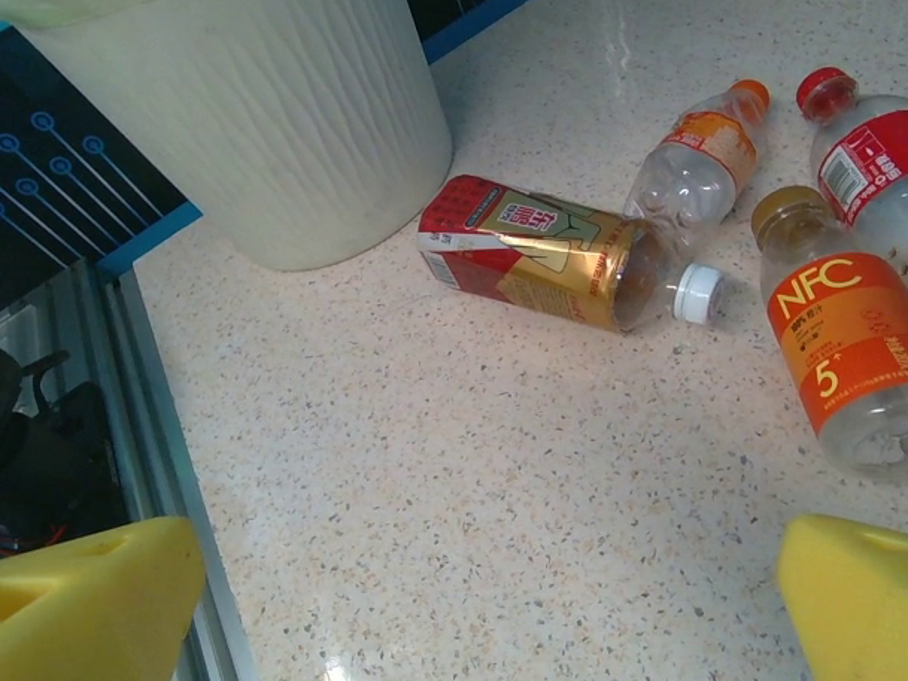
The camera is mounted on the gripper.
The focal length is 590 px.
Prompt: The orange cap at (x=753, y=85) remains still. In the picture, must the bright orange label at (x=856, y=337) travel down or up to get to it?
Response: Up.

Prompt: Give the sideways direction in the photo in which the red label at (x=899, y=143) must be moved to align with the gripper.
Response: Left.

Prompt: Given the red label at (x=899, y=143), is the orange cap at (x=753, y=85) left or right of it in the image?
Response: Left.

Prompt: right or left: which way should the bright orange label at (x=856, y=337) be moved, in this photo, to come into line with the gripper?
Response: Left.

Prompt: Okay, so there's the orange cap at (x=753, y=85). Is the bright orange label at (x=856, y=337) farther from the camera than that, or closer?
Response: Closer.

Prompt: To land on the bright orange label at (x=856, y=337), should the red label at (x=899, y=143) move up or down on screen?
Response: Down.

